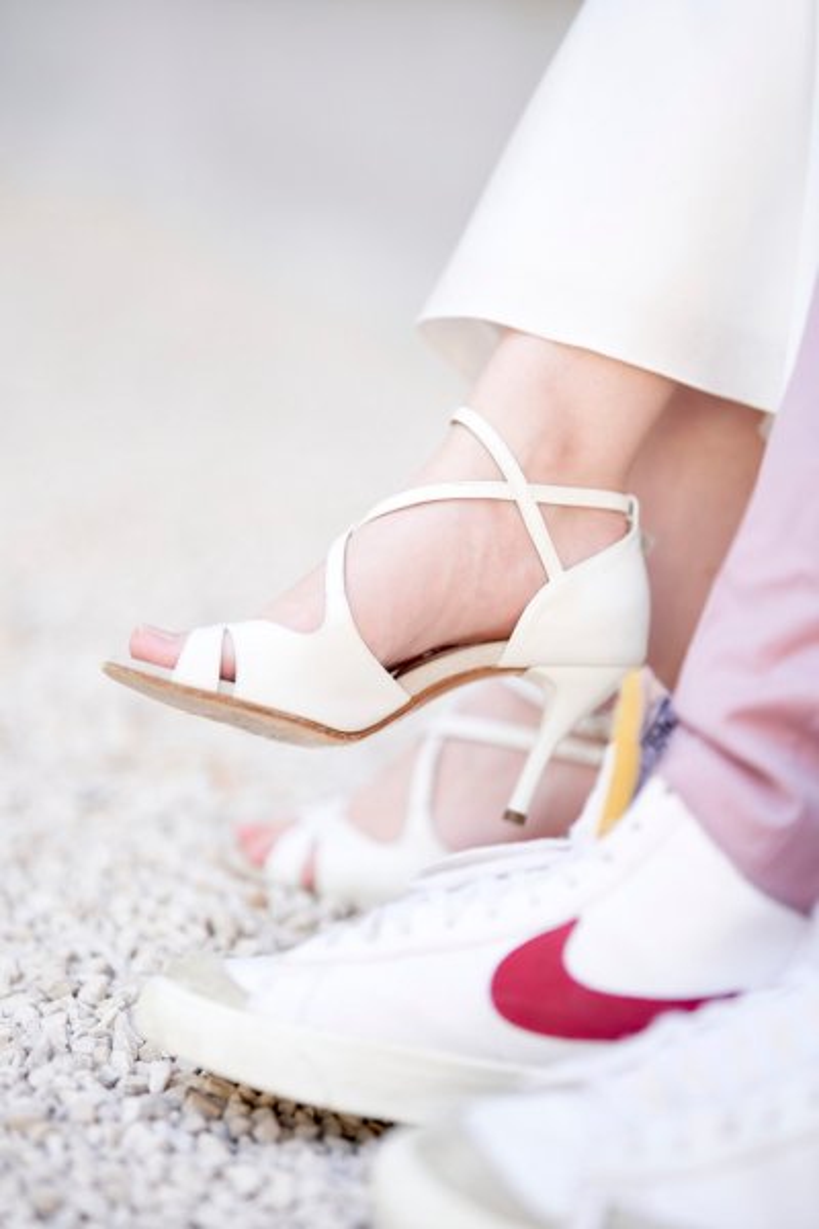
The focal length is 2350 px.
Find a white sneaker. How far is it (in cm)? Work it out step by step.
Location: (482, 971)
Endpoints: (150, 1039), (801, 916)
Size in the image = √((801 − 150)² + (1039 − 916)²) = 663 px
Physical size ≈ 24.6 cm
Depth = focal length × physical size / size in the image = 2350 × 24.6 / 663 = 87.2 cm
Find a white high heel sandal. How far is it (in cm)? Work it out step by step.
Location: (375, 695)
Endpoints: (109, 674), (645, 584)
Size in the image = √((645 − 109)² + (674 − 584)²) = 544 px
Physical size ≈ 24.1 cm
Depth = focal length × physical size / size in the image = 2350 × 24.1 / 544 = 104.1 cm
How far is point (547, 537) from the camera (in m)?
1.05
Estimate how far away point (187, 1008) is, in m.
0.89
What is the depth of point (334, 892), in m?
1.26
